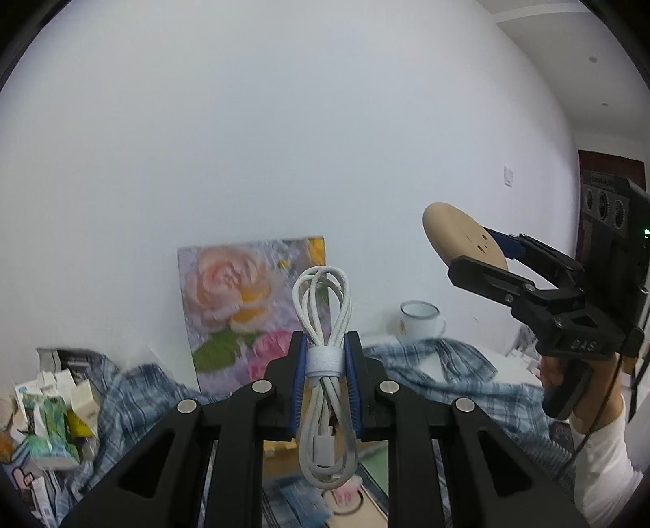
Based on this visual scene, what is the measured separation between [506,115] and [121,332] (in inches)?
65.73

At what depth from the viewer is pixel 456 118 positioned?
656 millimetres

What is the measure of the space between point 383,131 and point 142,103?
58.0 centimetres

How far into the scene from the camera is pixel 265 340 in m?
0.47

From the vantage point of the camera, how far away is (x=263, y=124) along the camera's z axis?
44.2cm

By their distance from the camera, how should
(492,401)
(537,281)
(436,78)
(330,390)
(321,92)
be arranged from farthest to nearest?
(537,281) → (436,78) → (321,92) → (492,401) → (330,390)

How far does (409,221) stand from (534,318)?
0.61 meters

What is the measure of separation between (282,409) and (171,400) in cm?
40.9

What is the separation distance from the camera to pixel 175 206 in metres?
0.41

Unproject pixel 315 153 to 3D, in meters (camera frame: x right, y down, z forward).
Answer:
(-0.020, -0.267, 0.506)

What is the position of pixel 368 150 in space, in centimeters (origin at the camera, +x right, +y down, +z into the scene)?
(10.7, -30.5, 55.7)

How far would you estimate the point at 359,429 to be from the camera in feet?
0.21

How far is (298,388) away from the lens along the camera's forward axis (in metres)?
0.08

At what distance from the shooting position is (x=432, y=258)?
731 millimetres

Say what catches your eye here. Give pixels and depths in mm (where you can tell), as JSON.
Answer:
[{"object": "coiled white cable", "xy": [324, 325]}, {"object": "white enamel mug", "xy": [419, 321], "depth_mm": 583}, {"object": "floral painting", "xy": [244, 301], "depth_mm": 458}]

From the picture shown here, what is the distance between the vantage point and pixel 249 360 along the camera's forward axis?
45.8 cm

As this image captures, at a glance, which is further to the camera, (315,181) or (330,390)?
(315,181)

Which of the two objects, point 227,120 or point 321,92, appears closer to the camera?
point 227,120
